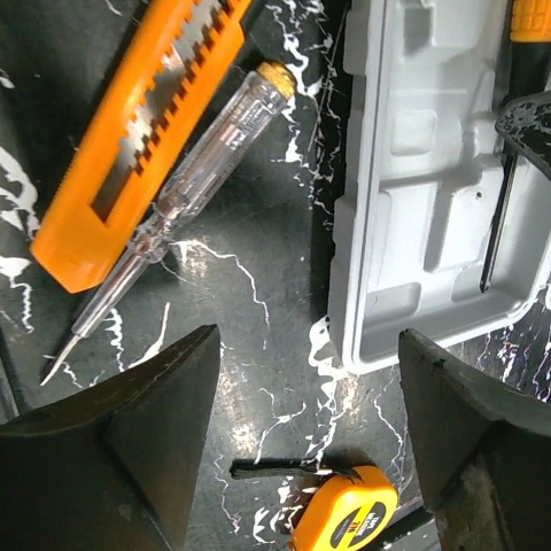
- Suppose the small screwdriver seen at 538,22 is pushed on its right side, camera view. Does it slide toward the orange utility knife seen at 187,43?
1. no
2. yes
- 2
- Of the small screwdriver seen at 538,22 and the orange utility knife seen at 187,43, how many sit further right in the photo than the orange utility knife seen at 187,43: none or one?
1. one
2. none
- 1
